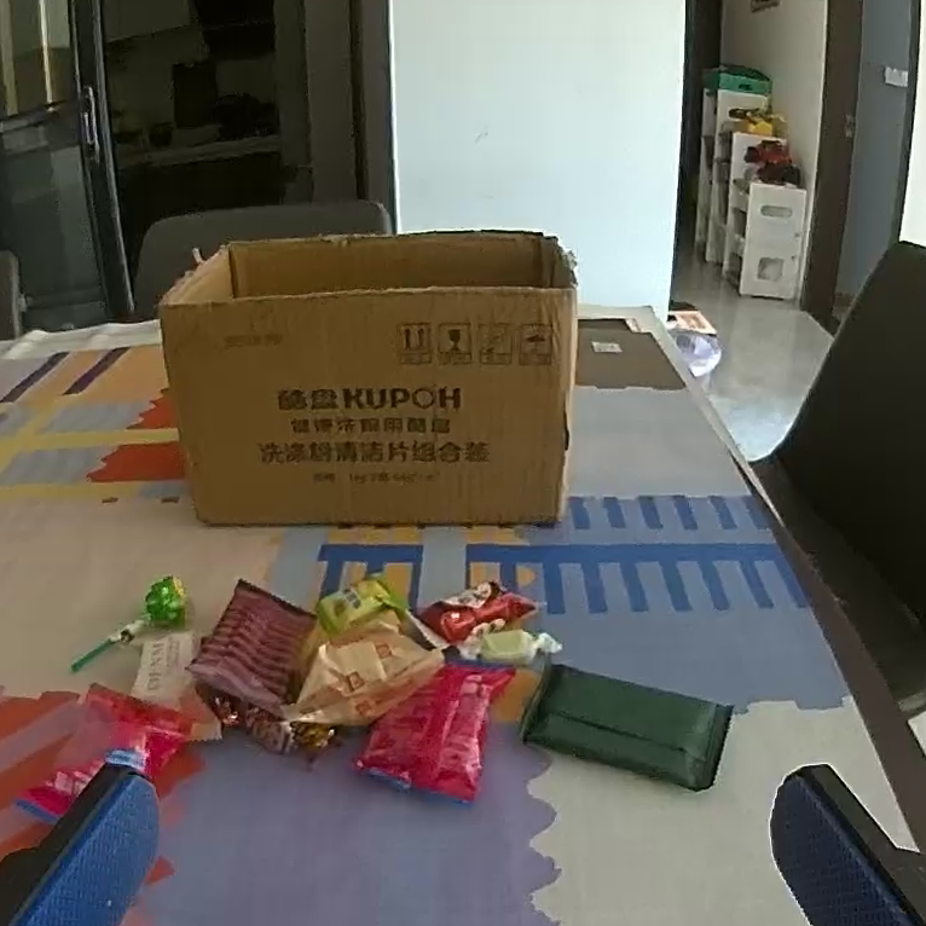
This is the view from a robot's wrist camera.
**Question:** If a gripper can open just wide enough to grasp the cardboard box seen at 398,377, can it open wide enough to grasp the dark green packet seen at 586,716?
**Answer:** Yes

**Question:** Suppose the dark green packet seen at 586,716 and the cardboard box seen at 398,377 traded containers that were each made to measure. Which would end up with spare room, the dark green packet seen at 586,716 or the cardboard box seen at 398,377?
**Answer:** The dark green packet

